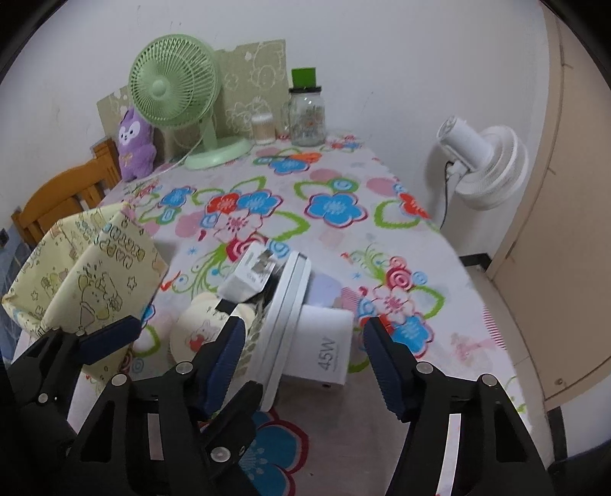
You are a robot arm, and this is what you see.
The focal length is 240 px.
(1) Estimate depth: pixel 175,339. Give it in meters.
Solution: I'd say 0.176 meters.
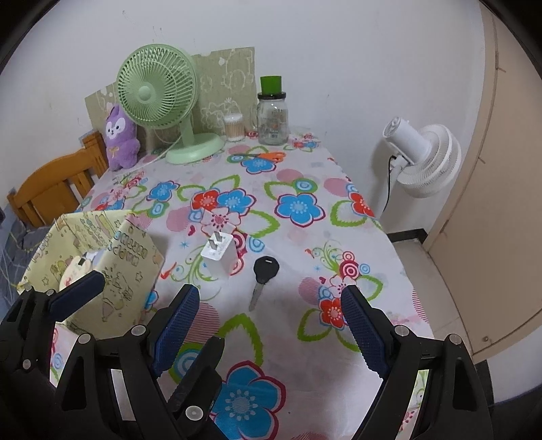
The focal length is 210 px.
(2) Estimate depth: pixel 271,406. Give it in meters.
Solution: I'd say 0.147 meters.
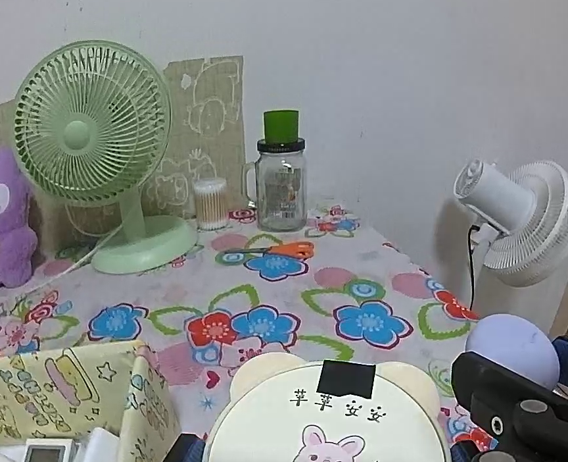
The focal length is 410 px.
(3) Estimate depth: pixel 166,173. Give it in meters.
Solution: I'd say 0.697 meters.
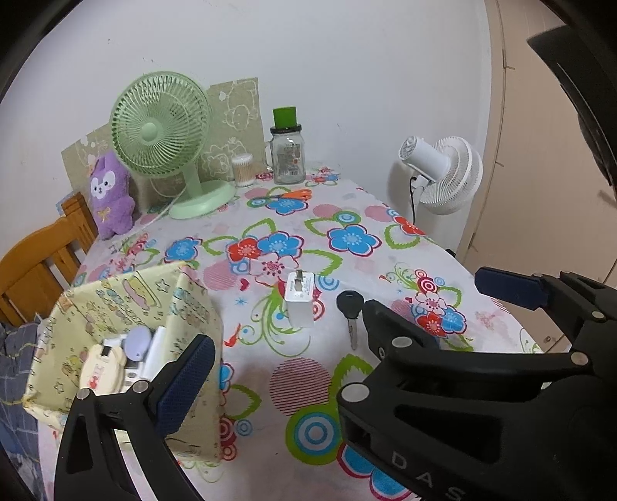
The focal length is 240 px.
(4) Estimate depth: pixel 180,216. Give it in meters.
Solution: I'd say 0.463 meters.
